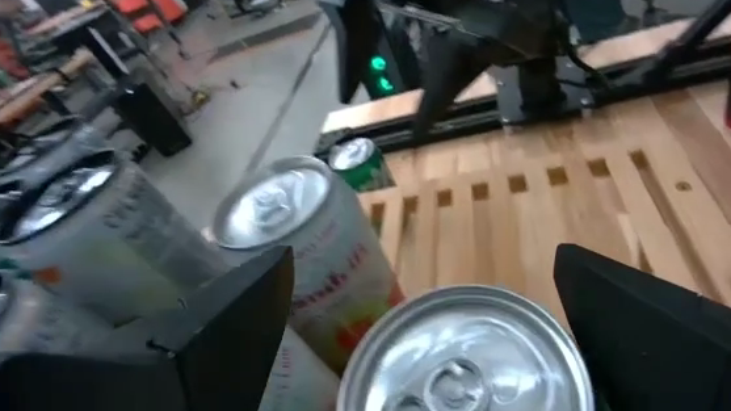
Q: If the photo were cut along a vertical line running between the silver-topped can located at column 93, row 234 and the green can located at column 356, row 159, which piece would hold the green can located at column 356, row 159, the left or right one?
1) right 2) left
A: 1) right
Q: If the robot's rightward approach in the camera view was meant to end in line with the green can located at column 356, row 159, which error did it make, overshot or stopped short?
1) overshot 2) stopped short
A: 1) overshot
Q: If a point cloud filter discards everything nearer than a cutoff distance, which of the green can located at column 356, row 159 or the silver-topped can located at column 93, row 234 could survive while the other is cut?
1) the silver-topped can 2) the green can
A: 2) the green can
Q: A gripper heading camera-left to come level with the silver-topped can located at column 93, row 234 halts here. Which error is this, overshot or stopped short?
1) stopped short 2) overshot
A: 1) stopped short
